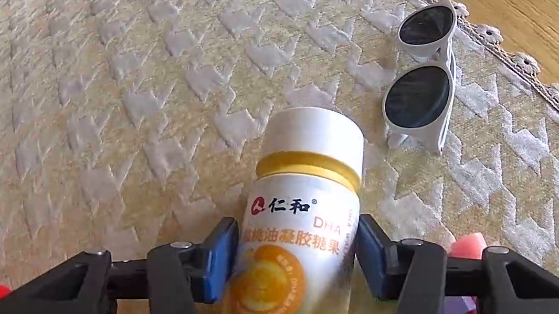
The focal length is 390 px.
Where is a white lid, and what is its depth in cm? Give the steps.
Pixel: (328, 133)
Opposite edges: (266, 127), (363, 149)
Span in pixels = √((363 − 266)² + (149 − 127)²) = 99 px
Real span ≈ 3.9 cm
Distance = focal length × real span ÷ span in pixels = 390 × 3.9 ÷ 99 = 15.4 cm
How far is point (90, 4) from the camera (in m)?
0.303
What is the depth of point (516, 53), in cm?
24.5
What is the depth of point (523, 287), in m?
0.078
